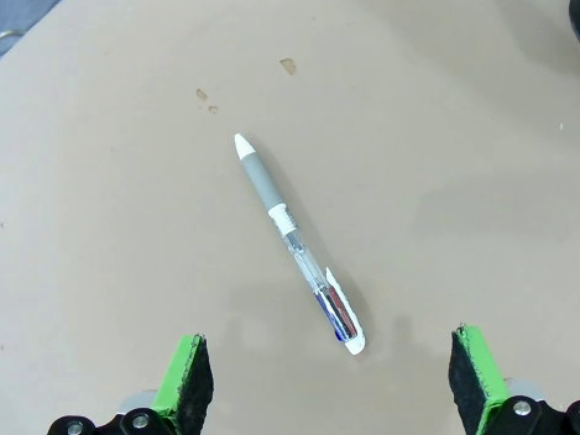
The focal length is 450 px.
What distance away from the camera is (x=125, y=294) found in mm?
267

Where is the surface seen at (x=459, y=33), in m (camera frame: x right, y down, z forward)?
(0.102, -0.113, 0.245)

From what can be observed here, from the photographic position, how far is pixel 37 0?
141.9cm

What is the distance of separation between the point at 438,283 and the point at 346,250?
53 millimetres

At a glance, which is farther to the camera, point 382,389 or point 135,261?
point 135,261

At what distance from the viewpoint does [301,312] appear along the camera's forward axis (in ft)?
0.802

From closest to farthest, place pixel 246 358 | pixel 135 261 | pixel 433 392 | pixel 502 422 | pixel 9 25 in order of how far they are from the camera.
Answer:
1. pixel 502 422
2. pixel 433 392
3. pixel 246 358
4. pixel 135 261
5. pixel 9 25

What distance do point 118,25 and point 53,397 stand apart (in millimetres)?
272

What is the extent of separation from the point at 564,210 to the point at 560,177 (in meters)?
0.020

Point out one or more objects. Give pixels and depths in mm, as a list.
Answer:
- white-and-grey pen (297,255): 241 mm

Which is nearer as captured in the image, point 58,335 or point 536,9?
point 536,9

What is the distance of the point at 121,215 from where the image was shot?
0.273 m

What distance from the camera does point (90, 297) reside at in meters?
0.272

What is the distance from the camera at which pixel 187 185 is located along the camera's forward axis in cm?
26.6

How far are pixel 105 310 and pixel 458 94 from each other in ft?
0.835

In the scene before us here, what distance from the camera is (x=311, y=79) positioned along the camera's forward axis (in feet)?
0.851

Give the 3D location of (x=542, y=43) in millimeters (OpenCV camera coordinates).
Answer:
(156, -109, 234)

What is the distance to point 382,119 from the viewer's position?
0.248 meters
